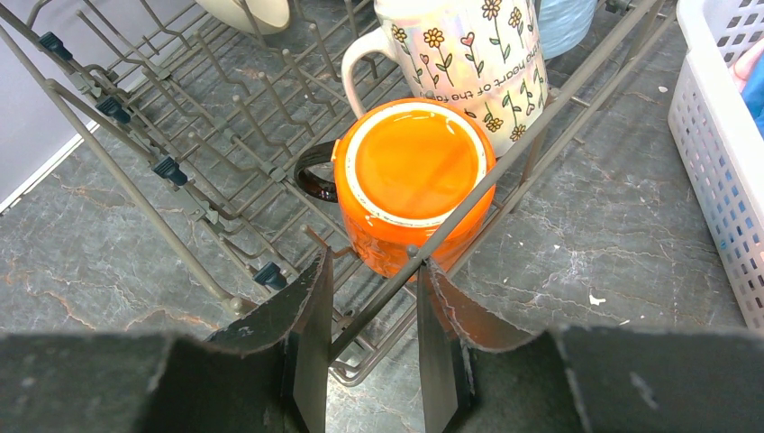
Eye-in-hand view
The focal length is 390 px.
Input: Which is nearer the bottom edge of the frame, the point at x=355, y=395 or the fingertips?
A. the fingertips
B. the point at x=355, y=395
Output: B
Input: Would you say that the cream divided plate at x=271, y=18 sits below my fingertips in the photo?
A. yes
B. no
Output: B
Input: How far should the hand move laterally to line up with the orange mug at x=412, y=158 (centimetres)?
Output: Right: 1.8 centimetres.
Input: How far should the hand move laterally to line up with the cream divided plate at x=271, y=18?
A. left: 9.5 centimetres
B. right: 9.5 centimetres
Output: A
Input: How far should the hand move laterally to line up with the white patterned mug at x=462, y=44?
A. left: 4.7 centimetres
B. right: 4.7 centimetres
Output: B
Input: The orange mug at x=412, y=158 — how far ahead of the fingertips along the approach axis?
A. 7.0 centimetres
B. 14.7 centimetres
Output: A
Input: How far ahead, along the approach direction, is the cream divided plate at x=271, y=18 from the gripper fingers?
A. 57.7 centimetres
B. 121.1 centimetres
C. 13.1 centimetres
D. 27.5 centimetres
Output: D
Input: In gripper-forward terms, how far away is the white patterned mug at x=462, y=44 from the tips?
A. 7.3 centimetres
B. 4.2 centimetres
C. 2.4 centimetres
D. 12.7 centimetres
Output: D
